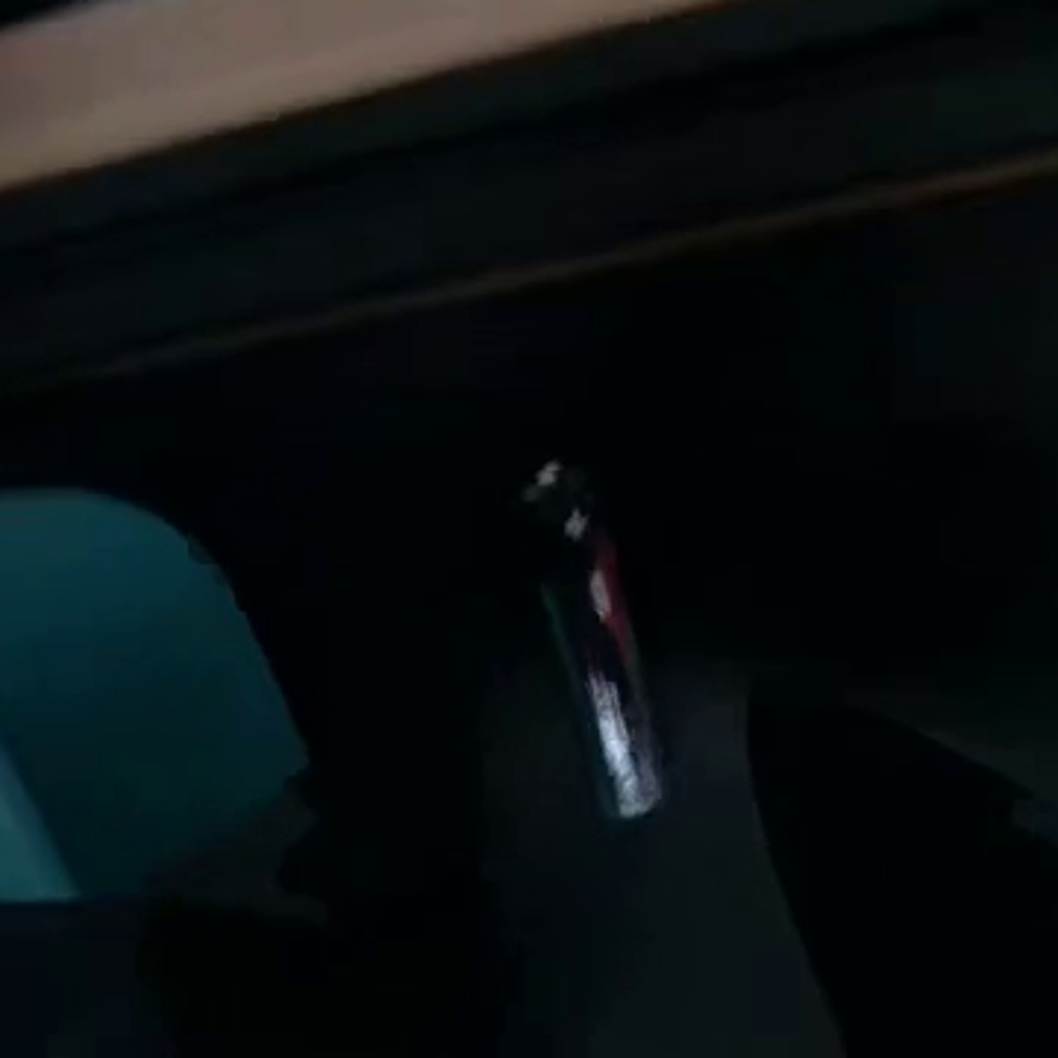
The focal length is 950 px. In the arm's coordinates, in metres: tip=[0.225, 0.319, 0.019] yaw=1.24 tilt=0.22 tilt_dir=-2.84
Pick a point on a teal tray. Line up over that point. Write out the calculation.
Teal tray: at (19, 677)
Going straight down, the gripper lands at: (616, 668)
Gap right in the image: about -0.058 m
Gap up in the image: about 0.008 m
Image right, in the arm's axes = (cos(yaw), sin(yaw)) = (cos(1.24), sin(1.24)) = (0.325, 0.946)
Image up, in the arm's axes = (-sin(yaw), cos(yaw)) = (-0.946, 0.325)
Move = gap right * image right + gap up * image up = -0.058 * (0.325, 0.946) + 0.008 * (-0.946, 0.325) = (-0.026, -0.052) m
Target = tip + move = (0.225, 0.319) + (-0.026, -0.052) = (0.199, 0.267) m
Distance to move = sqrt((-0.026)^2 + (-0.052)^2) = 0.058 m
Lined up before the move (within 0.02 m)? 0.058 >= 0.02, so no
